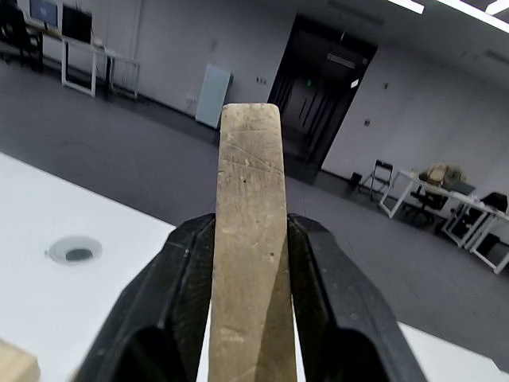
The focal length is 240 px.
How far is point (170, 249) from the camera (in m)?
0.07
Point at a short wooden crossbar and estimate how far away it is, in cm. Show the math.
Position in the image: (249, 239)
Opposite edges: (214, 242), (287, 242)
Size in the image = 287 − 214 = 73 px
Real size ≈ 2.7 cm
Depth = focal length × real size / size in the image = 240 × 2.7 / 73 = 8.9 cm
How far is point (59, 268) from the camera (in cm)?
29.8
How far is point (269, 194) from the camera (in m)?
0.10
